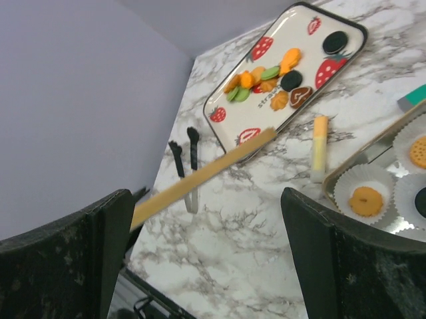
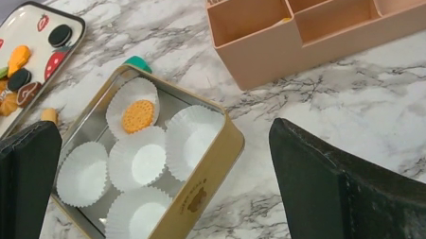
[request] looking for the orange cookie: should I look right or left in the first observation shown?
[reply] right
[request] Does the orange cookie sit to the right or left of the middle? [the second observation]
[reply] left
